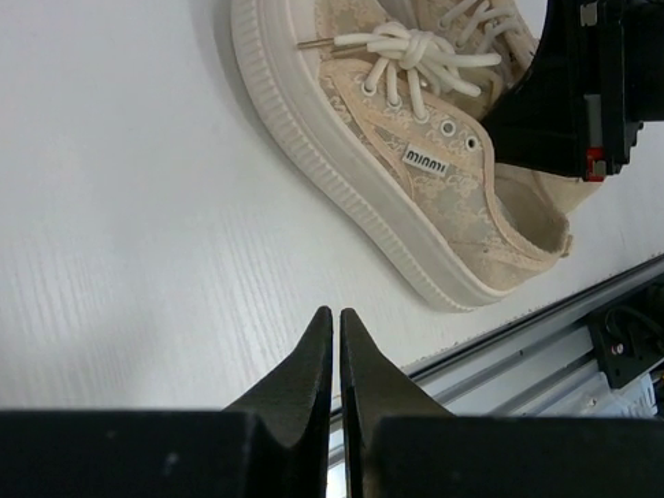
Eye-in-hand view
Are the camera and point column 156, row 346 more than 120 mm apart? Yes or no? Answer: Yes.
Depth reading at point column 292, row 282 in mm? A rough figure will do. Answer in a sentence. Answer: Point column 292, row 282 lies at roughly 308 mm from the camera.
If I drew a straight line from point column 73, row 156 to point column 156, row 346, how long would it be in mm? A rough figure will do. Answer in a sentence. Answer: The actual distance between point column 73, row 156 and point column 156, row 346 is close to 99 mm.
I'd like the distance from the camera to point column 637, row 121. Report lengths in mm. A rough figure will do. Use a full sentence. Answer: The distance from the camera to point column 637, row 121 comes out to 265 mm.
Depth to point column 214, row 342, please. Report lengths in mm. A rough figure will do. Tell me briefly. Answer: The depth at point column 214, row 342 is 279 mm.
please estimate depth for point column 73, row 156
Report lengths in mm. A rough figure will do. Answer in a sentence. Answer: Point column 73, row 156 lies at roughly 257 mm from the camera.
